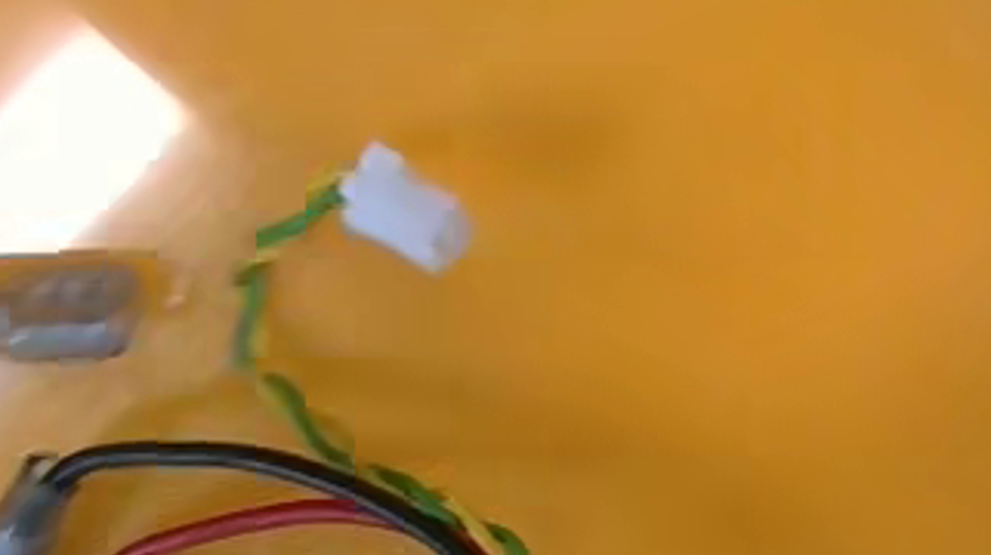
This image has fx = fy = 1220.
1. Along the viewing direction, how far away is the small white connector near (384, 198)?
9.3 cm
